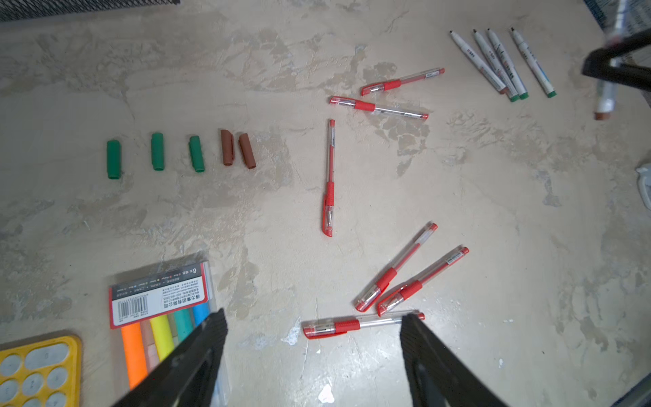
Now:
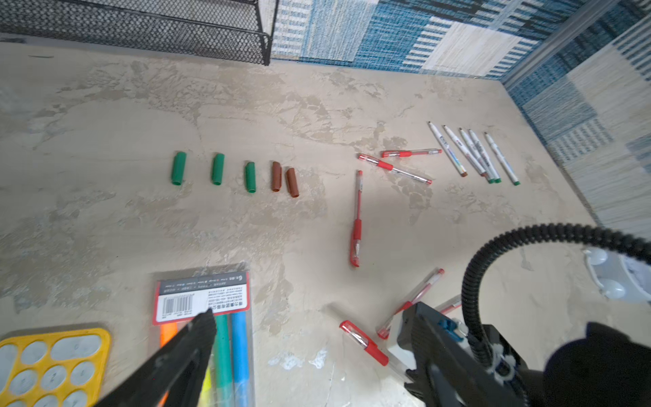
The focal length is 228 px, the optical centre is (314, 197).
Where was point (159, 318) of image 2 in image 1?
[116, 322]
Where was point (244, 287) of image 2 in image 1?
[200, 279]
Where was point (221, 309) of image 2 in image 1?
[177, 305]
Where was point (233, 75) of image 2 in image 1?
[161, 23]
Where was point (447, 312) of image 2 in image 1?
[439, 273]
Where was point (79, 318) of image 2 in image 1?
[48, 328]
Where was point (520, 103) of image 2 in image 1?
out of view
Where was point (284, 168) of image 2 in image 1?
[235, 135]
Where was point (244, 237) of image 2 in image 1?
[199, 224]
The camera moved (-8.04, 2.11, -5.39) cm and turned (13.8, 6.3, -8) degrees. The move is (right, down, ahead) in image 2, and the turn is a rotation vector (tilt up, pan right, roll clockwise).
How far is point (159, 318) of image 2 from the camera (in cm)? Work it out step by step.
In image 1: (116, 322)
Lens distortion: small, but non-square pixels can throw off triangulation
Estimated depth ≈ 22.1 cm
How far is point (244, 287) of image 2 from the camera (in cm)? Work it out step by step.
In image 1: (200, 279)
Lens distortion: small
Without the rotation = (200, 279) rotated by (-13.8, -6.3, 8) degrees = (132, 334)
Parallax in x = 132 - 244 = -112 px
Pixels from centre = 132 - 314 = -182 px
Depth = (focal length × move right - pixels from centre × move ahead) / parallax = (228 × (-8.04) - (-182) × (-5.39)) / (-112) = (-1833.12 - 980.98) / (-112) = -2814.1 / (-112) = 25.1 cm
